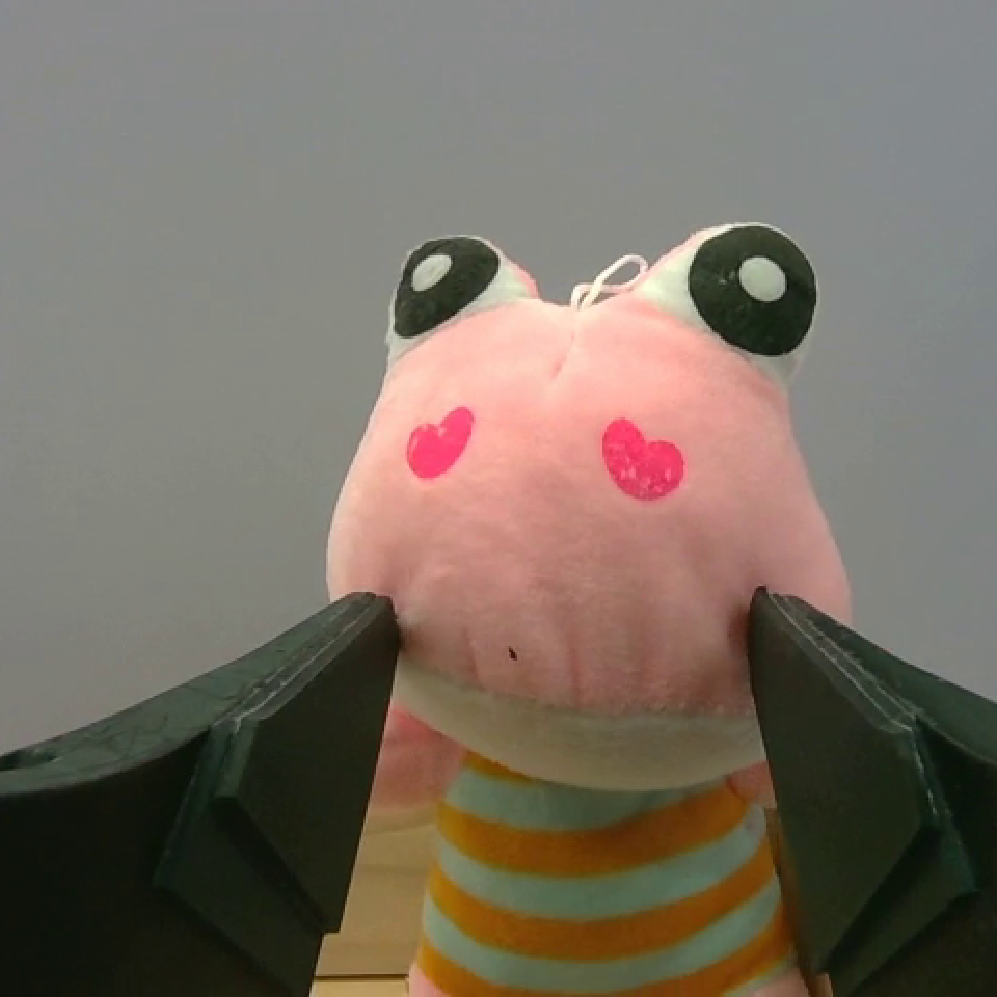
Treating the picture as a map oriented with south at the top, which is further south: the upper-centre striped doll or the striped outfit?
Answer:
the upper-centre striped doll
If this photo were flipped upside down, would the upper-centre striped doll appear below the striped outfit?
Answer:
yes
